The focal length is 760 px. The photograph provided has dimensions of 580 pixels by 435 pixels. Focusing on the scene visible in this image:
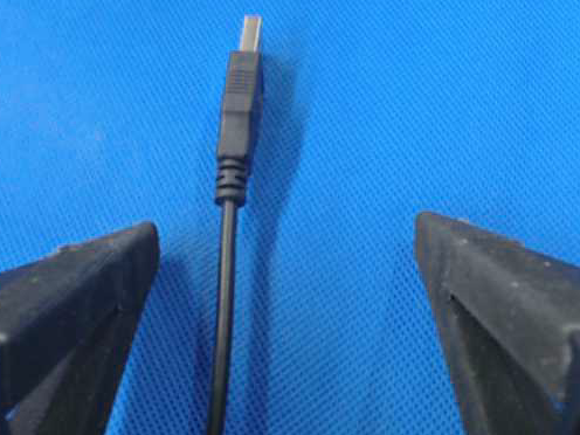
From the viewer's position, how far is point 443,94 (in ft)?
0.564

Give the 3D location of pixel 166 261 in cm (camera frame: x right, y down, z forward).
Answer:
(-2.7, 1.0, 16.7)

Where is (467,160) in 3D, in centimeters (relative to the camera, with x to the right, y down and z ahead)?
(3.8, -1.2, 16.4)

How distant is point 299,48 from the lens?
18.1 cm

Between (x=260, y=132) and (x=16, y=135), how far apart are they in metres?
0.058

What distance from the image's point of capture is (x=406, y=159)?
0.166 m

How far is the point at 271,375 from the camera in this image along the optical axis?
15.1 centimetres

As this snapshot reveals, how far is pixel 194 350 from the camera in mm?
155

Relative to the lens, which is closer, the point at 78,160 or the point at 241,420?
the point at 241,420

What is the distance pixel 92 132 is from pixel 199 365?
0.062m

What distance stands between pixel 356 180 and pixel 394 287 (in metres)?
0.025

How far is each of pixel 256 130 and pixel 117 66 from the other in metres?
0.043

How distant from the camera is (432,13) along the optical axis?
182 mm

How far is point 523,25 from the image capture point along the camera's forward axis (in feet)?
0.581

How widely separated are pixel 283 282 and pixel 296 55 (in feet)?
0.186

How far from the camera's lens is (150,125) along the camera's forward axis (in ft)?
0.583

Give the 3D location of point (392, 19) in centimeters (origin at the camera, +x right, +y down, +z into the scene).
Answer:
(2.5, -4.8, 18.2)

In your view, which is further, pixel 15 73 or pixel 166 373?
pixel 15 73

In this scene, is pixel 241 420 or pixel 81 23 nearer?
pixel 241 420

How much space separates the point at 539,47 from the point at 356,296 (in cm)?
7.3

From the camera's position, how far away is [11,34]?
0.192 m
